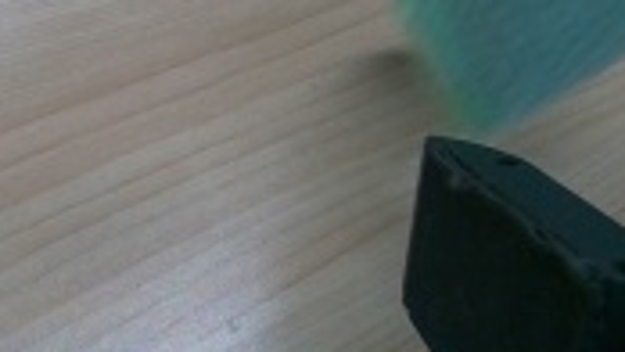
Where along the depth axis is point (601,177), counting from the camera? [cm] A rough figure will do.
23 cm
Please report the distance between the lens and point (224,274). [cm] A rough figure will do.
18 cm
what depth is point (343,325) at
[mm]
180 mm
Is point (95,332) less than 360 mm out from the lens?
yes
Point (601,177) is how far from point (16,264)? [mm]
157 mm
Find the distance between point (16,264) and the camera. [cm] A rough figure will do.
17 cm
